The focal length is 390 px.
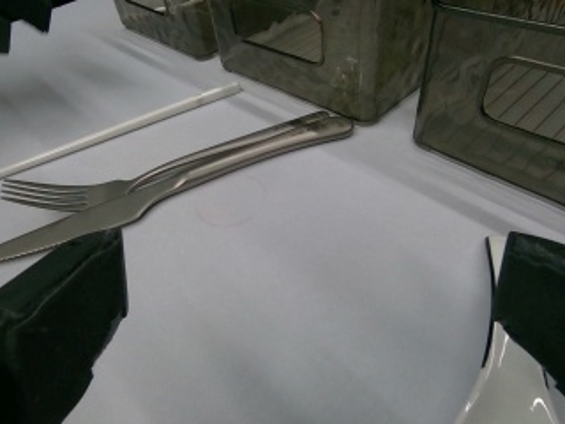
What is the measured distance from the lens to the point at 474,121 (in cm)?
19.1

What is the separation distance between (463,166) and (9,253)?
0.24 meters

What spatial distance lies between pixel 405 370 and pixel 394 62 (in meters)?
0.17

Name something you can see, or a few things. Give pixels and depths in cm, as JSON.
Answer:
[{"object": "spoon", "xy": [504, 391], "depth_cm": 12.9}]

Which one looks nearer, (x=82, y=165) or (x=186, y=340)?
(x=186, y=340)

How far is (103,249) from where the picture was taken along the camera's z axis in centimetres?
7.5

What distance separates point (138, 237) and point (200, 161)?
60 mm

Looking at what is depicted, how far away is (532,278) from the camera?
0.256 ft

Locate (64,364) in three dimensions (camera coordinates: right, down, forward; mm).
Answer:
(-37, 26, 63)

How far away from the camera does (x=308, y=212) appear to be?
0.642ft

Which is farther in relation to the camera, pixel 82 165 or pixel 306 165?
pixel 82 165

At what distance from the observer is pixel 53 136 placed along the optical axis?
0.910ft

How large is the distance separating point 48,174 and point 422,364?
0.25 m

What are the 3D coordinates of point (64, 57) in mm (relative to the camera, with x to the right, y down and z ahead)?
(-220, -156, 377)

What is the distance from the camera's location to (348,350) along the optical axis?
0.478 ft

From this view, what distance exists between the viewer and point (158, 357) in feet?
0.50

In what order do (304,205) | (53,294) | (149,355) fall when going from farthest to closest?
1. (304,205)
2. (149,355)
3. (53,294)

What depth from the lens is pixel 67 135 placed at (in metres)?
0.28
